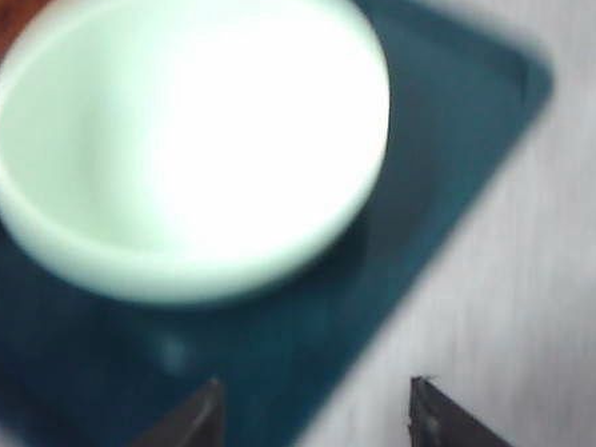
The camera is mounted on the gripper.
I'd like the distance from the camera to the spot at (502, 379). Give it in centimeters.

Roughly 21.9 centimeters.

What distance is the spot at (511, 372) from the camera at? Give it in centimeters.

Depth: 22.0 centimeters.

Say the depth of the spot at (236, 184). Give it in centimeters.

The spot at (236, 184) sits about 25.1 centimeters away.

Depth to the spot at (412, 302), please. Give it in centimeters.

Looks like 23.4 centimeters.

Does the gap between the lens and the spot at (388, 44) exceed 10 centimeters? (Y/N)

Y.

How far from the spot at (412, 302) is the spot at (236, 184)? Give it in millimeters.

Straight line: 86 millimeters.

